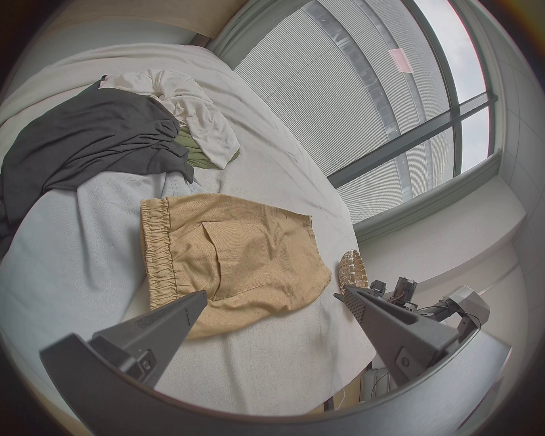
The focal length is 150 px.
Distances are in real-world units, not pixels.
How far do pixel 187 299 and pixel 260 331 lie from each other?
0.22m

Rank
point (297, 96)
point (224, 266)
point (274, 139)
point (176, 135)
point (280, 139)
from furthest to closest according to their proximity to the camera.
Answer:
point (297, 96)
point (280, 139)
point (274, 139)
point (176, 135)
point (224, 266)

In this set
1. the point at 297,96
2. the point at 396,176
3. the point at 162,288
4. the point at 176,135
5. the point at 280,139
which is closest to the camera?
the point at 162,288

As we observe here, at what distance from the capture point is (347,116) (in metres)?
0.98

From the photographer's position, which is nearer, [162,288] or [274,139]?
[162,288]

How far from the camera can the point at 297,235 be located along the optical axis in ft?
1.44

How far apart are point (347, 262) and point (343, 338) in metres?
0.29

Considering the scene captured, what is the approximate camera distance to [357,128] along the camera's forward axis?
41.33 inches

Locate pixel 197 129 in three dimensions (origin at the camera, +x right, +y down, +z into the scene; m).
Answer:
(-0.161, -0.192, 0.267)

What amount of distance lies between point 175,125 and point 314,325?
56.5 centimetres

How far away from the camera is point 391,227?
1.56 m

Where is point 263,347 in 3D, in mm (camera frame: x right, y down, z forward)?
(-15, 234, 212)

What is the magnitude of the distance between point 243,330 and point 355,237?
1293 millimetres

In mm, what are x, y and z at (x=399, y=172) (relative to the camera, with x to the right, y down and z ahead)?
(1318, -472, 1176)

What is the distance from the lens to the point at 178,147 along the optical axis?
0.22 m

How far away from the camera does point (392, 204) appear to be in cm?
148.0

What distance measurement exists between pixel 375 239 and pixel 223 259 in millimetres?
2164

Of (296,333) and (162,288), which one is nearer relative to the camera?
(162,288)

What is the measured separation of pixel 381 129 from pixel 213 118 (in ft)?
4.76

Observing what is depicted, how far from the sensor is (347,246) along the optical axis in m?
0.86

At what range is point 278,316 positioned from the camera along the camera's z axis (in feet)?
0.89

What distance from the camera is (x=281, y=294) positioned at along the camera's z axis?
0.28 metres

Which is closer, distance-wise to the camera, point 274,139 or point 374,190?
point 274,139
